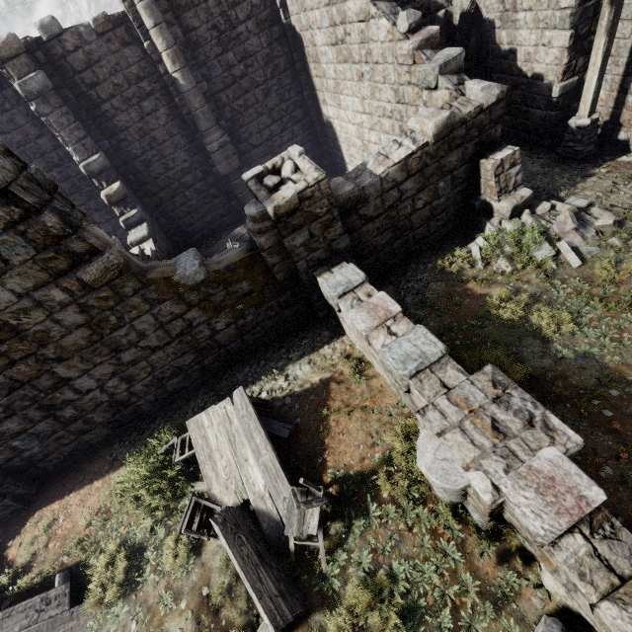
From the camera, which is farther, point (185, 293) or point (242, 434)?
point (185, 293)

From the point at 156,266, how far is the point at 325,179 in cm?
378

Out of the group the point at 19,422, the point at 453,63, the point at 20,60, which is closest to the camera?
the point at 19,422

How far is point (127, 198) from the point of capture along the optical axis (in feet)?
38.3

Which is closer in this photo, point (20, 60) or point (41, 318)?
point (41, 318)

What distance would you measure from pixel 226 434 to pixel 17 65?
12.4m

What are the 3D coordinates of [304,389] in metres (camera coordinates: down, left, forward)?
(1.64, 0.25, 7.04)

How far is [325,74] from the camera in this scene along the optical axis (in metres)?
11.7

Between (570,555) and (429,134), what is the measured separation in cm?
728

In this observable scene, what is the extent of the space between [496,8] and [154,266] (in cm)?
1324

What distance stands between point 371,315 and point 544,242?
15.5 feet

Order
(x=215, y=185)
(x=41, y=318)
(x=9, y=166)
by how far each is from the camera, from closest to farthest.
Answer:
(x=9, y=166), (x=41, y=318), (x=215, y=185)

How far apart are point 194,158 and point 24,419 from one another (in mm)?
11184

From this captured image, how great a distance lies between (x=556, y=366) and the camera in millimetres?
5488

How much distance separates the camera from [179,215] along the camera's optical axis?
1448 cm

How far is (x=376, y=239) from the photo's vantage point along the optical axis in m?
7.94

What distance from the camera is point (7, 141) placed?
427 inches

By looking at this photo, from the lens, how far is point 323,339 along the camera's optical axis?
7926mm

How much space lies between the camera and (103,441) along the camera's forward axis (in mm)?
7980

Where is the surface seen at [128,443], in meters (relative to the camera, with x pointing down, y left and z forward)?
(3.13, 4.58, 7.74)

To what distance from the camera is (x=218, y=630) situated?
4574 mm

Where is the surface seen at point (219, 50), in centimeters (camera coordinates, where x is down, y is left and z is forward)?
(-990, 359, 1180)
